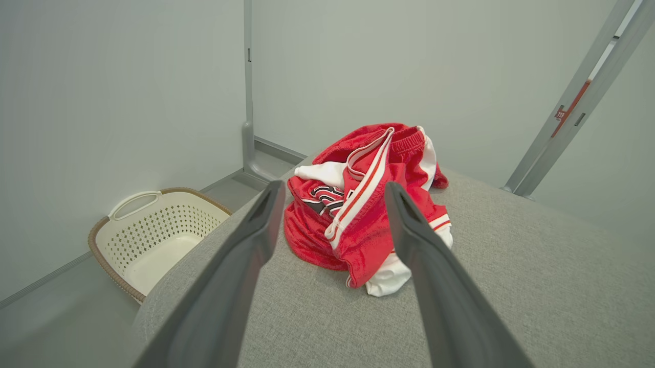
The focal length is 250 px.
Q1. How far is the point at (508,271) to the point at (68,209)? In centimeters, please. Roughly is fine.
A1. roughly 74 cm

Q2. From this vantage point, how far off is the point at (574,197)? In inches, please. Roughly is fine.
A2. roughly 27 in

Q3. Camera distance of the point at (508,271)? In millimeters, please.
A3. roughly 296 mm

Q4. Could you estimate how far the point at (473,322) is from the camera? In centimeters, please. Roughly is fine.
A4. roughly 5 cm

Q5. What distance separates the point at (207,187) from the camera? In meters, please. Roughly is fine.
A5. roughly 0.76 m

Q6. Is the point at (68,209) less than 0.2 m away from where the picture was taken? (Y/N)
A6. N

